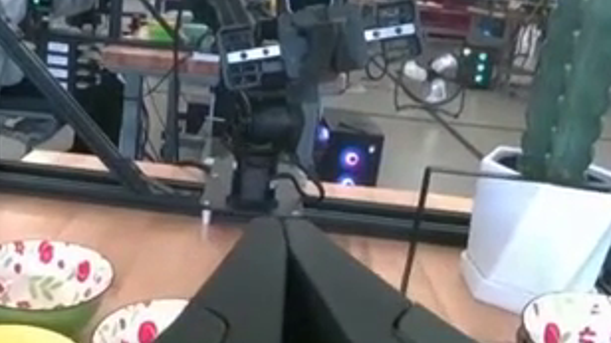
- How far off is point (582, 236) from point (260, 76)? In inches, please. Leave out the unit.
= 13.1
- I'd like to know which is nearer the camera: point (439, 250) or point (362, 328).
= point (362, 328)
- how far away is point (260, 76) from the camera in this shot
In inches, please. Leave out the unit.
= 25.0
